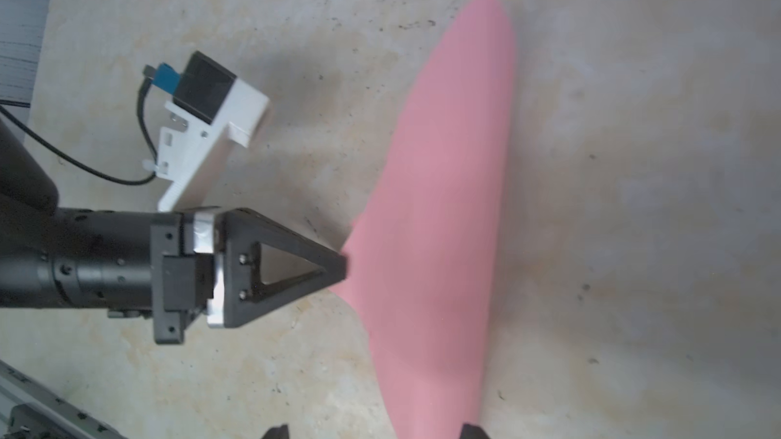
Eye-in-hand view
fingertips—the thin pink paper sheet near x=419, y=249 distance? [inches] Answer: Approximately 5.2 inches.
